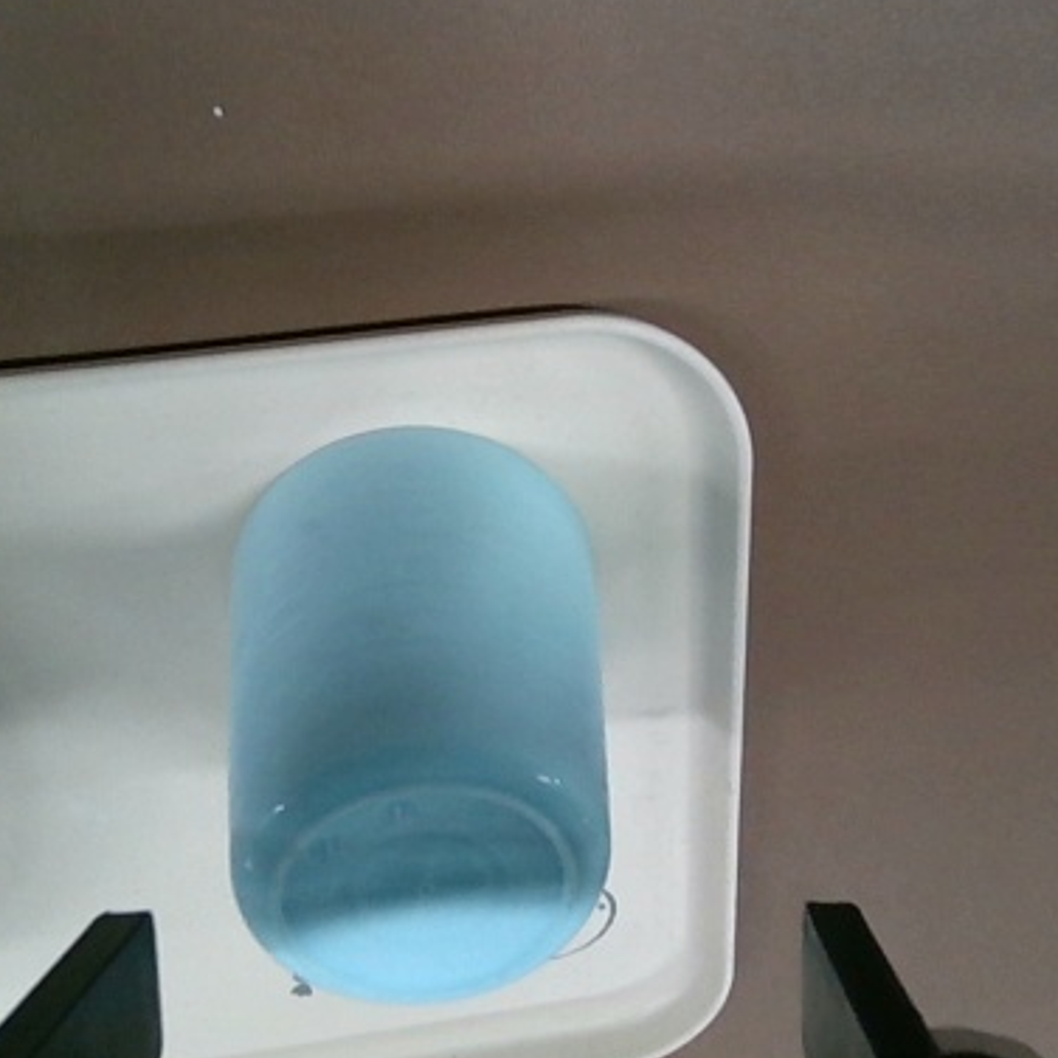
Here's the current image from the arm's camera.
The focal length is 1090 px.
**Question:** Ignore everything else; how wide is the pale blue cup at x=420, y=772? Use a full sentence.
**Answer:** Side to side, the width of the pale blue cup at x=420, y=772 is about 5.9 cm.

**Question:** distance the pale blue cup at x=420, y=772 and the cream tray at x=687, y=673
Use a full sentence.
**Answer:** The pale blue cup at x=420, y=772 and the cream tray at x=687, y=673 sit about 12.2 cm from each other.

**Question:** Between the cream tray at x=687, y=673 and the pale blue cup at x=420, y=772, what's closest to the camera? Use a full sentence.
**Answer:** The cream tray at x=687, y=673 and the pale blue cup at x=420, y=772 differ in depth, and the closer of them is the pale blue cup.

